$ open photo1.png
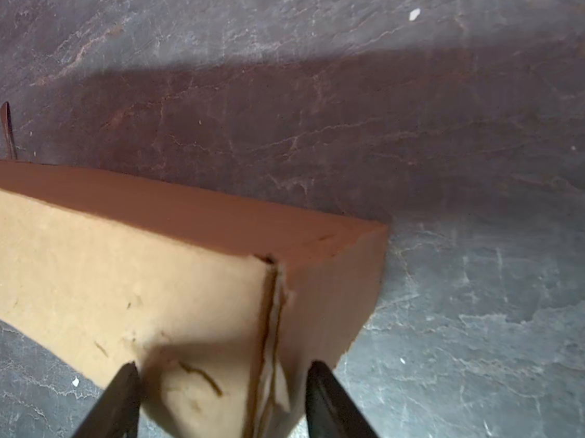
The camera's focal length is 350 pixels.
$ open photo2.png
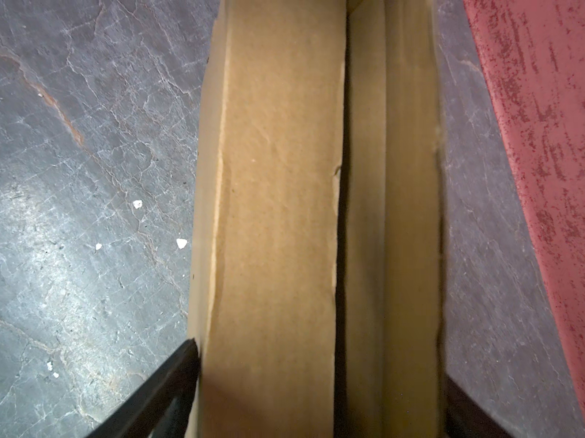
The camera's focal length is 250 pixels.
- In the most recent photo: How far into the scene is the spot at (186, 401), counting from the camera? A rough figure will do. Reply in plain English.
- 0.09 meters from the camera.
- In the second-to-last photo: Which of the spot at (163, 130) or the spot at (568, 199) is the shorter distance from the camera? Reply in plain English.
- The spot at (568, 199) is the nearer one.
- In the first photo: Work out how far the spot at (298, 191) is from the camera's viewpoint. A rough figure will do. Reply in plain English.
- 0.26 meters from the camera.
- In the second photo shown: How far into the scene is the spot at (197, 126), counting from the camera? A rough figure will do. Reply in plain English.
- That's 0.23 meters.
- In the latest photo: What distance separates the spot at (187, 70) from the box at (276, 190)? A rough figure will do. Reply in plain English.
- About 0.22 meters.
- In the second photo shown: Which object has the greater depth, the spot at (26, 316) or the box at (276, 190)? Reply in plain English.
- I'd go with the spot at (26, 316).
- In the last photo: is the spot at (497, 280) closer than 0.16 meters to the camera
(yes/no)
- No
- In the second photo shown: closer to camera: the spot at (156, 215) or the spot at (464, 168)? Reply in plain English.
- The spot at (156, 215) is nearer the lens.
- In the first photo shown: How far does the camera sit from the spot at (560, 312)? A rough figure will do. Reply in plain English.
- That's 0.21 meters.
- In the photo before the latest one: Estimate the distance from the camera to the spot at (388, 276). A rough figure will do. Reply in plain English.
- It's roughly 0.23 meters from the lens.
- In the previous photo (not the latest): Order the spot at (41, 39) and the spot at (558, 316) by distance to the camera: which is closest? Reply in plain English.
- The spot at (558, 316) sits closer.
